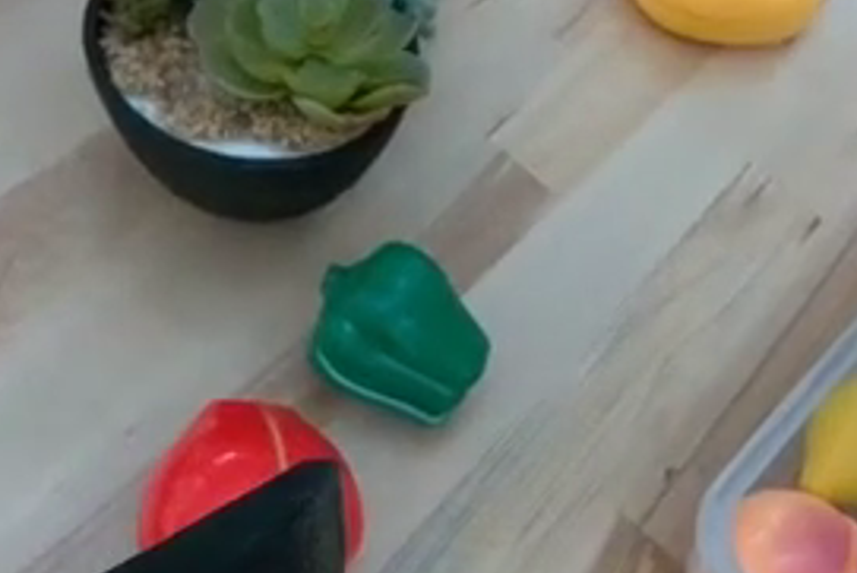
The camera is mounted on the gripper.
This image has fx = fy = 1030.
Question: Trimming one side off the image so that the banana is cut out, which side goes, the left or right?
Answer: right

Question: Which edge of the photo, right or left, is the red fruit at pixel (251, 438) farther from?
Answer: right

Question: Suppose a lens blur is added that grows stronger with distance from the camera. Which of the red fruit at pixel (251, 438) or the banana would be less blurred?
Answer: the red fruit

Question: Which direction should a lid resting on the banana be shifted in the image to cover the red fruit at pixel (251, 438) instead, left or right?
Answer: left

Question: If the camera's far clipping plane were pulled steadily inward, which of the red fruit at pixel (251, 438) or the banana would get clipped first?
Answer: the banana

